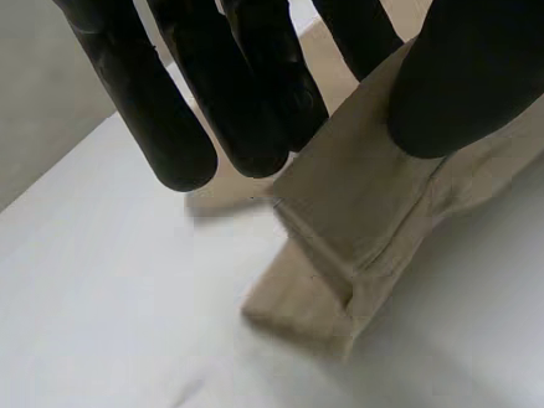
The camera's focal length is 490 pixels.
- pixel <29, 175> depth (from camera): 78.8 cm
- distance from pixel <13, 231> to pixel <36, 119>: 17.1 cm
- distance pixel <93, 118> to pixel <29, 244>: 22.7 cm
